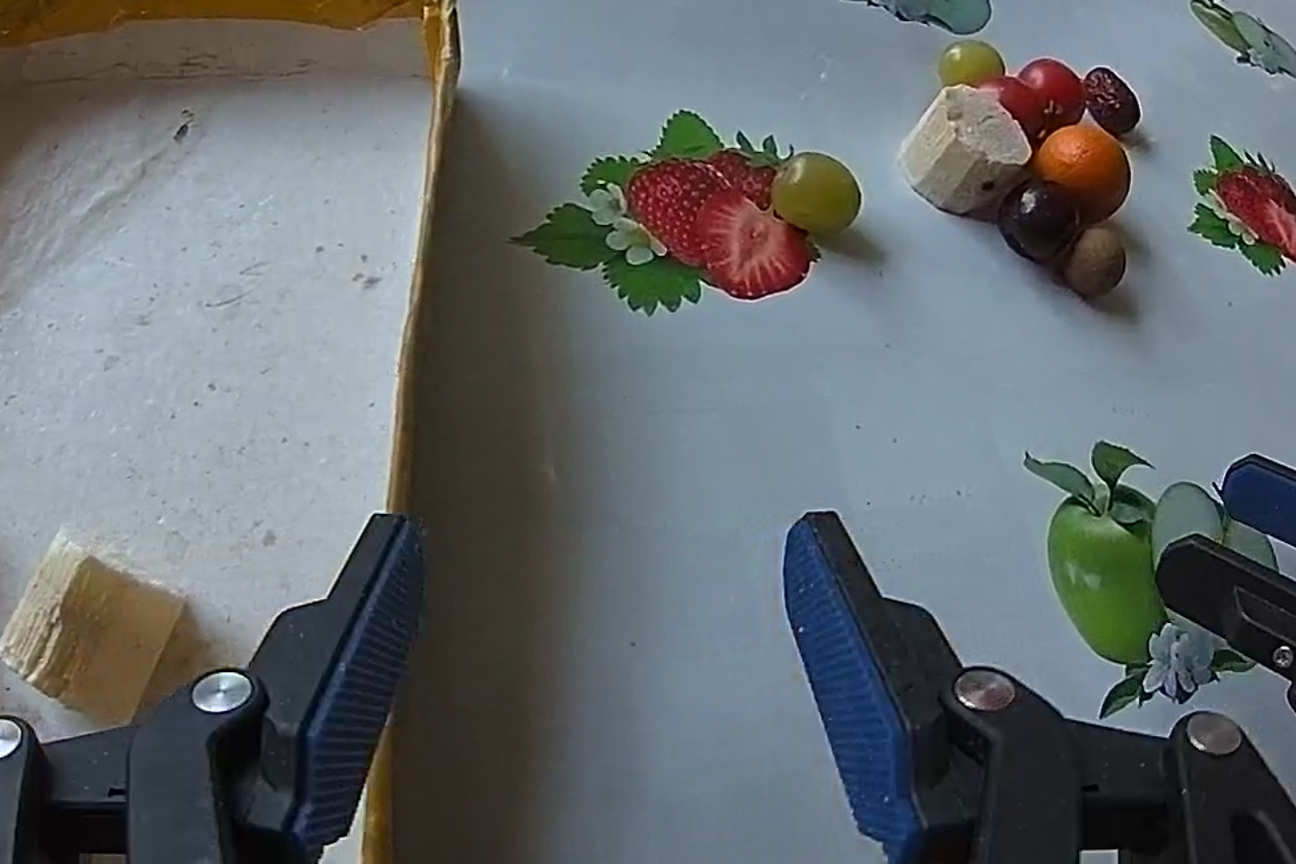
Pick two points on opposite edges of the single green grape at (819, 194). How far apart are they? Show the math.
Real size ≈ 2.7 cm
Endpoints: (776, 170), (856, 216)
Apparent size = √((856 - 776)² + (216 - 170)²) = 92 px
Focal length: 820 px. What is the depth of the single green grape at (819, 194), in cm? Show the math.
Depth = focal length × real size / apparent size = 820 × 2.7 / 92 = 24.1 cm
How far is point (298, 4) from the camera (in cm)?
23.4
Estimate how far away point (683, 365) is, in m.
0.210
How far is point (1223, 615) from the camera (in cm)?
12.8
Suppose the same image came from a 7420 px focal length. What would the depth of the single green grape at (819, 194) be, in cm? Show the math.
Depth = focal length × real size / apparent size = 7420 × 2.7 / 92 = 217.8 cm
